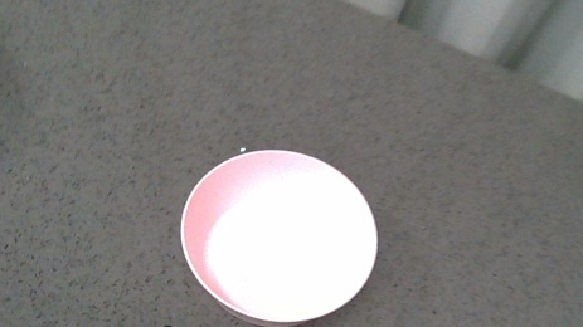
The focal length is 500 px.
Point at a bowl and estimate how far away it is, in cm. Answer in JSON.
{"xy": [278, 233], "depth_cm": 36.4}
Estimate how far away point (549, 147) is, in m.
0.480
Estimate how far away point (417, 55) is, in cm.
50.3
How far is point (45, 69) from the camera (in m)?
0.390
